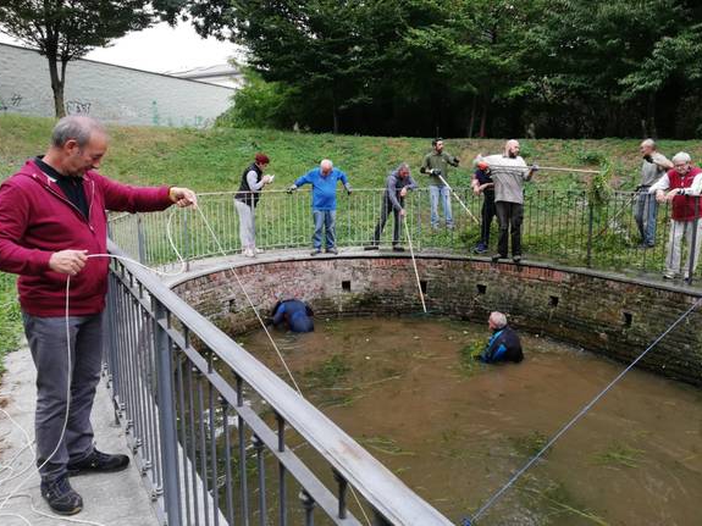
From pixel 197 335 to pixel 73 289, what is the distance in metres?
1.12

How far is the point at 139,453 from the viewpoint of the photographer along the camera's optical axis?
3125mm

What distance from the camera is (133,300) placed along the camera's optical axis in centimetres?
287

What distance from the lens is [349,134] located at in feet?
75.3

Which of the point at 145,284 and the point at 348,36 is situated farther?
the point at 348,36

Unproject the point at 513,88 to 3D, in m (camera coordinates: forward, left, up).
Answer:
(19.03, -5.37, 5.78)

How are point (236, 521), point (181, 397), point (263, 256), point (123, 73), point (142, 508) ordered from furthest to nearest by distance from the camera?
point (123, 73), point (263, 256), point (236, 521), point (142, 508), point (181, 397)

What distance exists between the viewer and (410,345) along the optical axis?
9.57 m

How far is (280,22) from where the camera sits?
1998cm

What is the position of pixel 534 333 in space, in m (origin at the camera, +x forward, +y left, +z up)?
(10.06, -3.20, -1.24)

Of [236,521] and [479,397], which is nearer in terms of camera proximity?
[236,521]

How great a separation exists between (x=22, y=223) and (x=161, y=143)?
61.5ft

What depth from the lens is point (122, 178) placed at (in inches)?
679

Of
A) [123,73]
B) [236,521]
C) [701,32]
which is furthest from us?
[123,73]

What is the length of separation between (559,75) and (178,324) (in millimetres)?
18299

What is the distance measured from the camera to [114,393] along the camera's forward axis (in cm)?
370

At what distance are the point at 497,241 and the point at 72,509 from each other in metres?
9.84

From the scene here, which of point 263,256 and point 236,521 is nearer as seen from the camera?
point 236,521

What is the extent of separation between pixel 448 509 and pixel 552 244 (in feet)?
23.0

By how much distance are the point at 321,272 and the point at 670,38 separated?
11000 millimetres

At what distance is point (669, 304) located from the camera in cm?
805

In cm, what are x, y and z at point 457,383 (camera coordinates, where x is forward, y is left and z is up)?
(788, -145, -165)

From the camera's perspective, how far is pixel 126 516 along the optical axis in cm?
269
